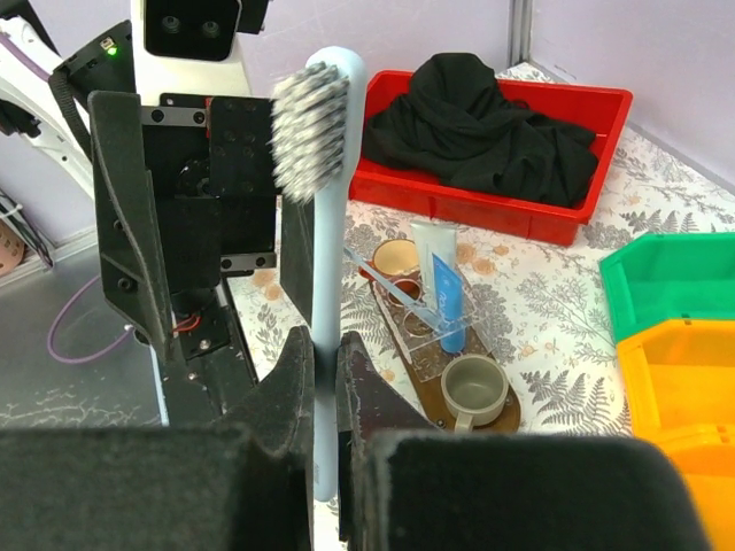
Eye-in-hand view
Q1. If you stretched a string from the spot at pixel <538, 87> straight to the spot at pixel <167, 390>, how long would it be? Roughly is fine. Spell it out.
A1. Twenty-nine inches.

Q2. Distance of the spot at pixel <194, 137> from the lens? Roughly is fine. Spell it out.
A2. Ten inches.

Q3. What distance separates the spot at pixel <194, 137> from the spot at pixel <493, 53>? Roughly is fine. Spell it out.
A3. Thirty-seven inches.

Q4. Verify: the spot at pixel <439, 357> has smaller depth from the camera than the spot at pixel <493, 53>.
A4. Yes.

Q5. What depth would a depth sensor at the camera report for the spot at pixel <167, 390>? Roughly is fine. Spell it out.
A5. Twenty-six inches.

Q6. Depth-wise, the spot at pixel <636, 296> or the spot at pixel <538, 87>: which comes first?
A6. The spot at pixel <636, 296>.

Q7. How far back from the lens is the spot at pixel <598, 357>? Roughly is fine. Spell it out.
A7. Twenty-four inches.

